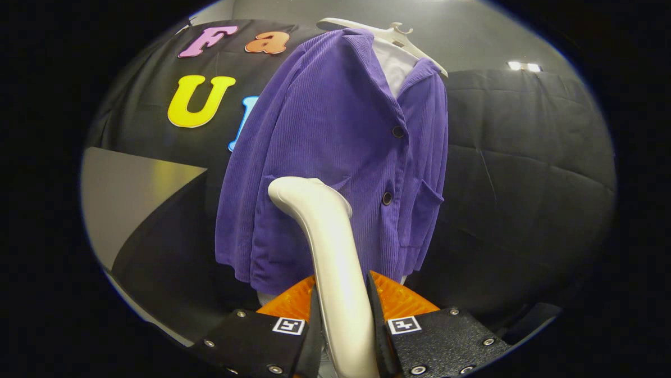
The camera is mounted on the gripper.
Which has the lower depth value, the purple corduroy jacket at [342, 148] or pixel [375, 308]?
pixel [375, 308]
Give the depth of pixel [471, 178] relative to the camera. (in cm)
63.6 cm
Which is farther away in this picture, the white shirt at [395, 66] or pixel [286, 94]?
the white shirt at [395, 66]
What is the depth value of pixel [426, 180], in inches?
12.7 in
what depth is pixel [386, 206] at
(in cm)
28.1 cm
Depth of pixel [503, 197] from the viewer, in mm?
485 mm
